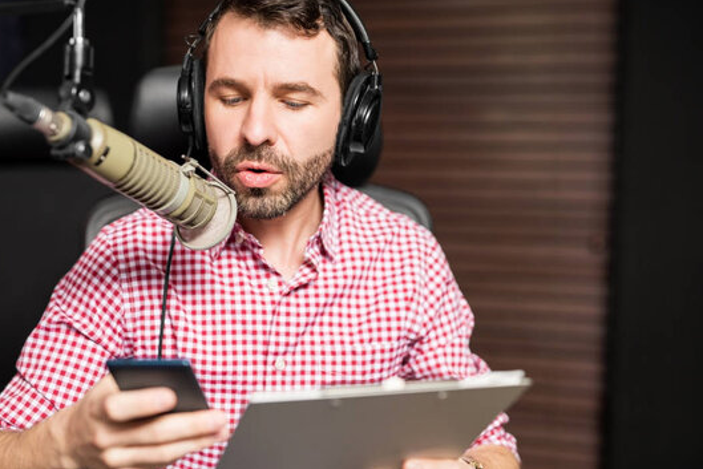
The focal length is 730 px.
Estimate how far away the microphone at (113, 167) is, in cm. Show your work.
Edge pixels: (11, 91), (225, 241)
Physical size parallel to the image plane ~ 22.8 cm
Size in pixels = sqrt((225 - 11)**2 + (241 - 91)**2) = 261 px
Distance from the camera = focal length * physical size / size in pixels = 730 * 22.8 / 261 = 63.8 cm
